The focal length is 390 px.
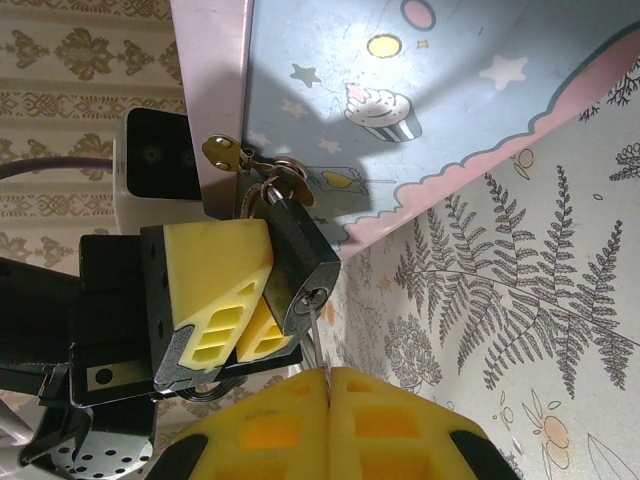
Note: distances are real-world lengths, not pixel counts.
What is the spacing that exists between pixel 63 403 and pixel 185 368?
0.148 m

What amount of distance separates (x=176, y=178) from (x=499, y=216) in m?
0.146

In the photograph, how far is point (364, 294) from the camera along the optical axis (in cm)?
32.2

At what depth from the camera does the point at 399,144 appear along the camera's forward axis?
97 mm

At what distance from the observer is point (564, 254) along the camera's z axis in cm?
13.2

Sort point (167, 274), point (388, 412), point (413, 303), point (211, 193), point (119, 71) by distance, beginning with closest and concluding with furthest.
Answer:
point (388, 412), point (167, 274), point (211, 193), point (413, 303), point (119, 71)

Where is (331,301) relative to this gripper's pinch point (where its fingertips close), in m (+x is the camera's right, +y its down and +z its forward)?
(0.008, 0.031, 0.327)

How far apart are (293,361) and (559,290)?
118 millimetres

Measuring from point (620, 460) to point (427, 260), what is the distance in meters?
0.123

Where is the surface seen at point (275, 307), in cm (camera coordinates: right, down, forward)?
(-1.5, 2.1, 12.0)

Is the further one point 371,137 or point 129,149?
point 129,149

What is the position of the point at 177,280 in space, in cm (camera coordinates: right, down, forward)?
(-4.5, 1.3, 12.0)

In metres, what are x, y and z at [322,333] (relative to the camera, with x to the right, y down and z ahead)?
(-0.001, 0.112, 0.465)

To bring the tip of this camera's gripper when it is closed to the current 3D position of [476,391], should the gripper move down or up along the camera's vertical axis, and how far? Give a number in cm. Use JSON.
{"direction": "down", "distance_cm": 3.6}

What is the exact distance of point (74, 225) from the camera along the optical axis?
23.04 inches

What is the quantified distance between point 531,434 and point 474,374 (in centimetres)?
3.7

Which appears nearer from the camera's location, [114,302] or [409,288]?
[114,302]

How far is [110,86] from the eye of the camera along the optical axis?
560mm

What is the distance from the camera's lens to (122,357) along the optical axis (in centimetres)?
15.5

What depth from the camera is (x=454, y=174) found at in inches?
4.13

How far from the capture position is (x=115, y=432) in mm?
229

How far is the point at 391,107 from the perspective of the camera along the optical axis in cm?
8.6

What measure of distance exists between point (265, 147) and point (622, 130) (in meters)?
0.103

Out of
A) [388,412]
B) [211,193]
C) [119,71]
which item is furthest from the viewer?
[119,71]

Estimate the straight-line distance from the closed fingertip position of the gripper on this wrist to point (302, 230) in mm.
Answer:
41

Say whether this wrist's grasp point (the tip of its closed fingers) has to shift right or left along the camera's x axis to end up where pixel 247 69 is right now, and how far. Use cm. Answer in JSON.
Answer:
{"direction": "left", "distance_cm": 1.7}

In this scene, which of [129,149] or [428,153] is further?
[129,149]
